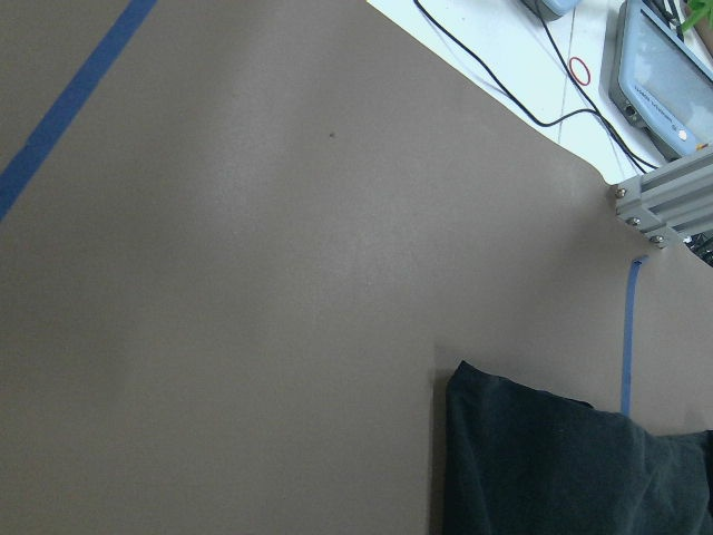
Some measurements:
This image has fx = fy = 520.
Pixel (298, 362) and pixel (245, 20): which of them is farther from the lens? Pixel (245, 20) lies farther out.
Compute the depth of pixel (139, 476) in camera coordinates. Depth: 210 millimeters.
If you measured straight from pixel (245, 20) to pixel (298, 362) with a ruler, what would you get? About 198 millimeters.
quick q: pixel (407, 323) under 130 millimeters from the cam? No
